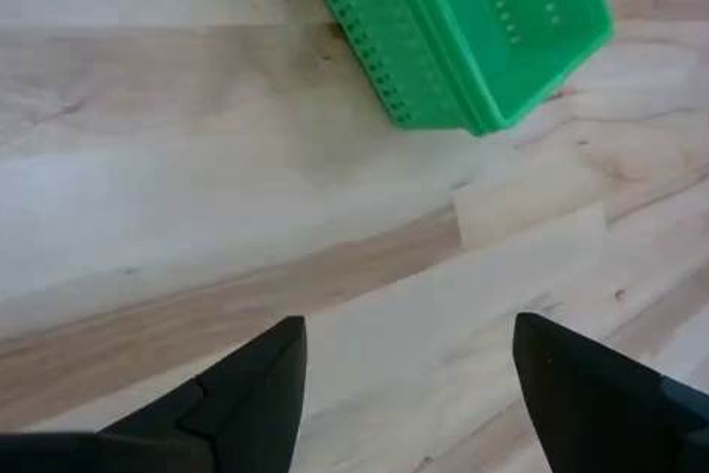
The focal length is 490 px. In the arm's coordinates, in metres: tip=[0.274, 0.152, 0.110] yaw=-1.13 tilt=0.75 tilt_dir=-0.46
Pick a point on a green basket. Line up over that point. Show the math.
Green basket: pixel (520, 20)
Spot straight below the gripper: (225, 318)
Gap right in the picture ≈ 0.148 m
Gap up in the picture ≈ 0.160 m
Picture right, in the arm's axes = (cos(yaw), sin(yaw)) = (cos(-1.13), sin(-1.13)) = (0.427, -0.904)
Picture up, in the arm's axes = (-sin(yaw), cos(yaw)) = (0.904, 0.427)
Move = gap right * picture right + gap up * picture up = 0.148 * (0.427, -0.904) + 0.160 * (0.904, 0.427) = (0.208, -0.065) m
Goal = tip + move = (0.274, 0.152) + (0.208, -0.065) = (0.482, 0.087) m
Length of the move = sqrt(0.208^2 + (-0.065)^2) = 0.218 m
Lined up before the move (within 0.02 m)? 0.218 >= 0.02, so no
